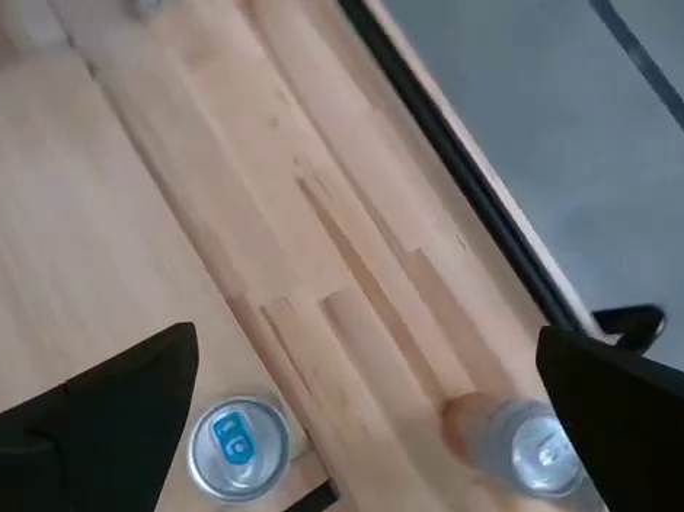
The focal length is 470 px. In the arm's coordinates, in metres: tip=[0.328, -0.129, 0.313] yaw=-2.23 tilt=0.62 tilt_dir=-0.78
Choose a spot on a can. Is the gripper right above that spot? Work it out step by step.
Can: at (240, 437)
Where the gripper would land: (314, 374)
Offset right in the image ≈ -0.044 m
Offset up in the image ≈ -0.036 m
Image right, in the arm's axes = (cos(yaw), sin(yaw)) = (cos(-2.23), sin(-2.23)) = (-0.612, -0.790)
Image up, in the arm's axes = (-sin(yaw), cos(yaw)) = (0.790, -0.612)
Move = offset right × image right + offset up × image up = -0.044 × (-0.612, -0.790) + (-0.036) × (0.790, -0.612) = (-0.002, 0.057) m
New position = tip + move = (0.328, -0.129) + (-0.002, 0.057) = (0.326, -0.072) m
Length of the move = √((-0.002)² + 0.057²) = 0.057 m
Lined up (within 0.02 m)? 0.057 ≥ 0.02, so no
